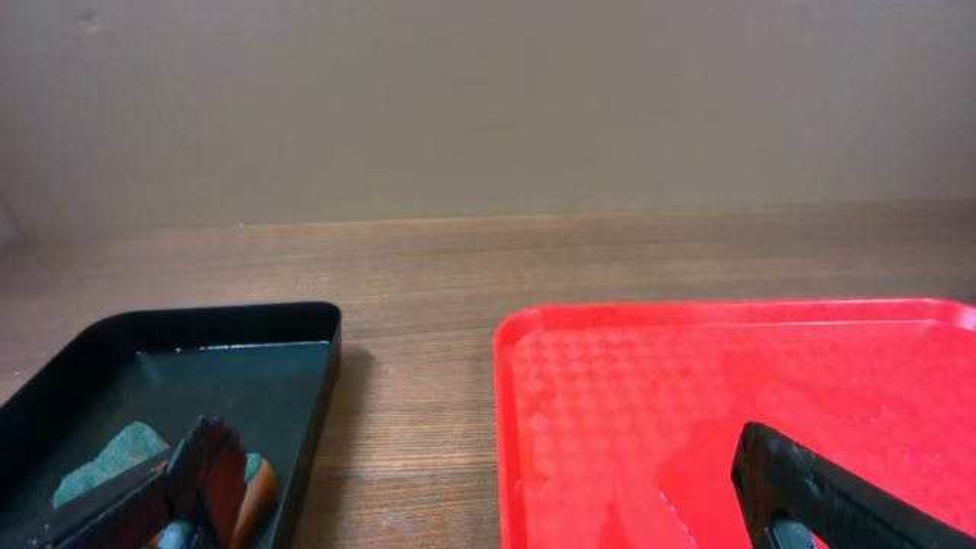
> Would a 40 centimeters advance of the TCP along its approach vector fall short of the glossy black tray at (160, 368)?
No
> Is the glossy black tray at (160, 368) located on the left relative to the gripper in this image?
Yes
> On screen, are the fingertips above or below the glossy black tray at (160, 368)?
Below
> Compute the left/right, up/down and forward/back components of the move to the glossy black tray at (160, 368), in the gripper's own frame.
24.5 centimeters to the left, 15.1 centimeters down and 22.7 centimeters forward
